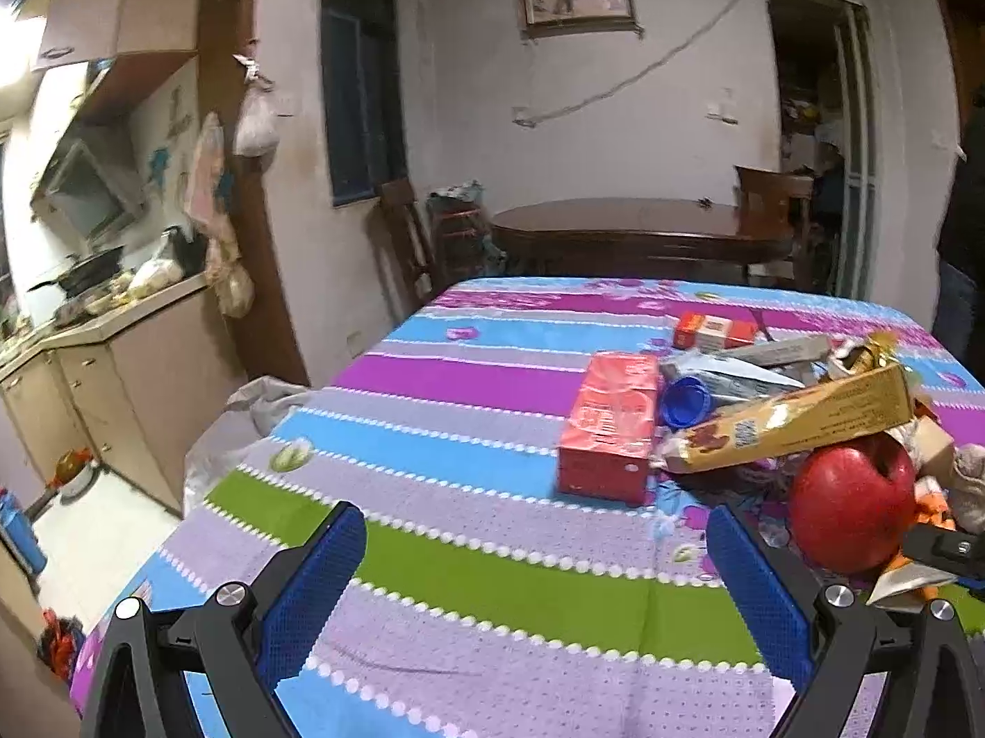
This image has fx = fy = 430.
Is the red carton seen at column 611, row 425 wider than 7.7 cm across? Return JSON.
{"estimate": false}
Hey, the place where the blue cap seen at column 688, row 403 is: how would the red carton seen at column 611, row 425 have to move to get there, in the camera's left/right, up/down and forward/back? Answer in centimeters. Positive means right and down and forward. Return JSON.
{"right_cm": 6.6, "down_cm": -1.2, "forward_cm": 3.9}
